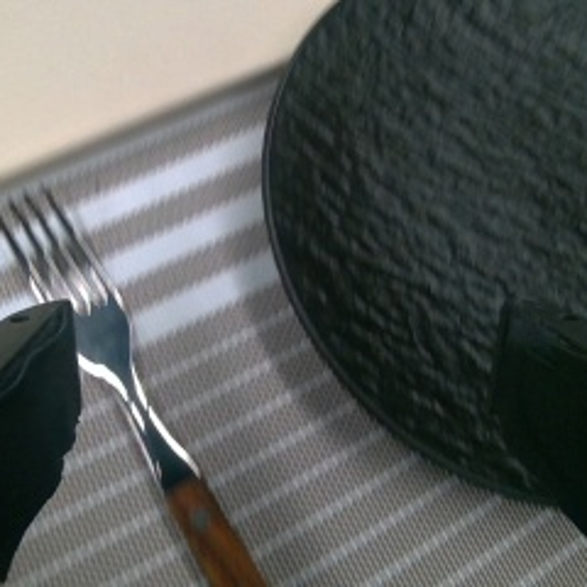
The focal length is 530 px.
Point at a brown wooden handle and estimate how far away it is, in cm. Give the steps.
Location: (214, 541)
Endpoints: (191, 550), (232, 528)
Apparent size = √((232 - 191)² + (550 - 528)²) = 47 px
Physical size ≈ 1.4 cm
Depth = focal length × physical size / apparent size = 530 × 1.4 / 47 = 15.8 cm
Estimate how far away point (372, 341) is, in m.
0.170
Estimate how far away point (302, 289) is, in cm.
16.8
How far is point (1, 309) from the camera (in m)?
0.178
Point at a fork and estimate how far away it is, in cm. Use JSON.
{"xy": [67, 275], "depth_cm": 18.2}
